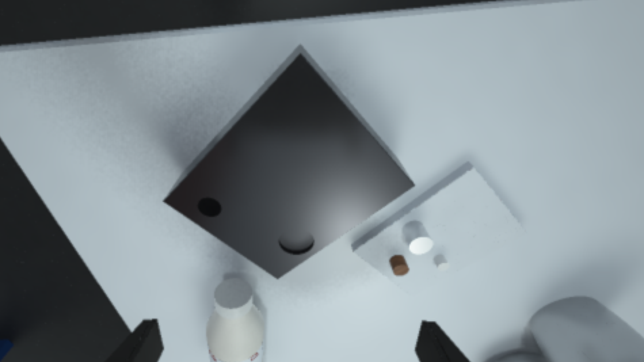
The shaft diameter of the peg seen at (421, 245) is 1.6cm.
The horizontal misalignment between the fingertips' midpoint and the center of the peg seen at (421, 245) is 9.6cm.
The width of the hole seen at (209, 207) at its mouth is 1.4cm.
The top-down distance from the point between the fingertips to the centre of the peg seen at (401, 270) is 10.9cm.
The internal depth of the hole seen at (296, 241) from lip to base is 0.4cm.
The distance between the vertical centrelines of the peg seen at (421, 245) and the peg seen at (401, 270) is 3.3cm.
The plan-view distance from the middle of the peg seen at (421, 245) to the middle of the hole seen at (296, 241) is 8.7cm.
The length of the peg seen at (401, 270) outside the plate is 1.1cm.
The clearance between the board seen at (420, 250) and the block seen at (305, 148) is 3.5cm.
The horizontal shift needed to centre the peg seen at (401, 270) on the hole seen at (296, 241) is 9.2cm.
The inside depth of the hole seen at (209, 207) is 1.0cm.
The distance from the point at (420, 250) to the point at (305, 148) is 11.5cm.
